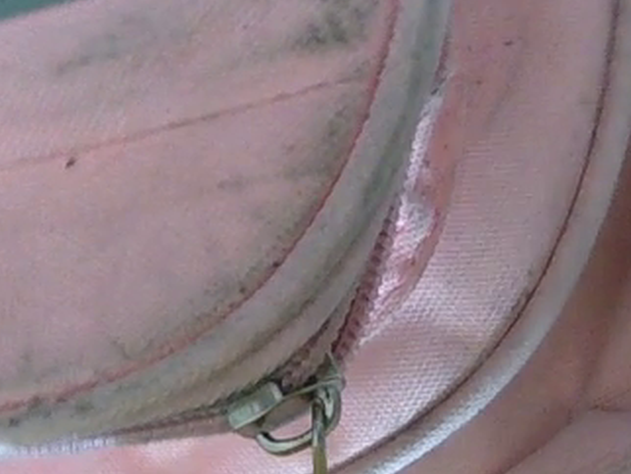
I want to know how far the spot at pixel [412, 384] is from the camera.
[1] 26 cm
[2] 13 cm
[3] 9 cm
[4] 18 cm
[2]
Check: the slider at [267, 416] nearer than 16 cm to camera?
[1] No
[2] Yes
[2]
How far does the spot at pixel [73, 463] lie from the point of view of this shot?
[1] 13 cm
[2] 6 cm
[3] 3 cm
[1]
